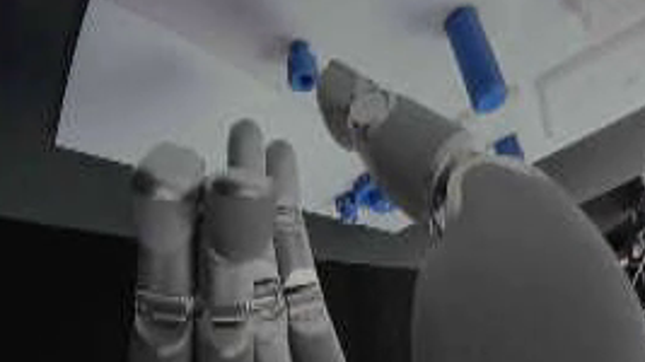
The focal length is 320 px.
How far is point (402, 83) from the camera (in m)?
0.181
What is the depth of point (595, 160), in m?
0.395
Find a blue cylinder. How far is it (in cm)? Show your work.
Location: (484, 80)
Edge pixels: (458, 8), (494, 110)
Span in the image = sqrt((494 - 458)^2 + (110 - 8)^2) = 108 px
Physical span: about 4.1 cm
Depth = focal length * physical span / span in the image = 320 * 4.1 / 108 = 12.1 cm
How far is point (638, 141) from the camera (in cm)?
37.0
